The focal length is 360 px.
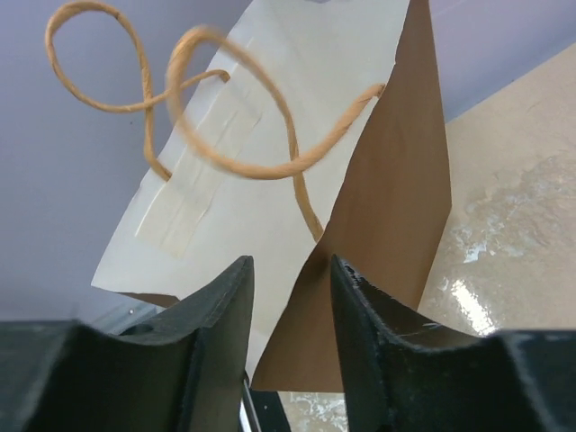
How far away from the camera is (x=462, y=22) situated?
369 millimetres

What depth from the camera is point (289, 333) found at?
0.460 feet

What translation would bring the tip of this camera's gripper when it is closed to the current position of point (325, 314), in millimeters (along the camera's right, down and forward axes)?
(15, 24, 11)

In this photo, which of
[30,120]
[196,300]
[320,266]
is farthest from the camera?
[30,120]

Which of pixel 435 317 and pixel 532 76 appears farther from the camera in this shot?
pixel 532 76

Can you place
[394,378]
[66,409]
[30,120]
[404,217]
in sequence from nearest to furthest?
[66,409] → [394,378] → [404,217] → [30,120]

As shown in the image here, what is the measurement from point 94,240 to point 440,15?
0.448m

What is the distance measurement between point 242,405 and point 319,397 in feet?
0.296

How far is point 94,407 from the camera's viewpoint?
0.042m

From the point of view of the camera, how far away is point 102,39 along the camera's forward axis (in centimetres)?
25.9

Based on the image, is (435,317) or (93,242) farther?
(93,242)

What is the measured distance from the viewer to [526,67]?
1.440 feet

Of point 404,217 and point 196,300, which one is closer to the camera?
point 196,300

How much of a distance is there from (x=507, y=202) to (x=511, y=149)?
0.066 meters

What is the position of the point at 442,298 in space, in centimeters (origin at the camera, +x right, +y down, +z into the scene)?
(14.9, 7.8, 35.6)

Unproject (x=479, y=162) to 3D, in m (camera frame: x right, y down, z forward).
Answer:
(0.209, -0.067, 0.399)

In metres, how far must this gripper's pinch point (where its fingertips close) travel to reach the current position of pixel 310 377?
0.058

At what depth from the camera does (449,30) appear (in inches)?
14.61

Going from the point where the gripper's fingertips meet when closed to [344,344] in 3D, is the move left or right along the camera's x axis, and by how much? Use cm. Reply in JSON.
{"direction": "right", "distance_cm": 1.8}

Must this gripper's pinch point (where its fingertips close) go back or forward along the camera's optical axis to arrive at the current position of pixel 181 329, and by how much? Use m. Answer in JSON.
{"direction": "back", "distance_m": 0.075}

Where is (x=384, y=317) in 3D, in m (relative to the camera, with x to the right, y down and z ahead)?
(0.021, 0.023, 0.083)

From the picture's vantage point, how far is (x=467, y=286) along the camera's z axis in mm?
351

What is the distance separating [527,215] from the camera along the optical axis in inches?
13.97

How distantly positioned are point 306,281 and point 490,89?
42.8cm

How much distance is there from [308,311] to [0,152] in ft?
1.011

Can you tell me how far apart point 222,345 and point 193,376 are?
0.026 meters

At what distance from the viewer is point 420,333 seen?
70 mm
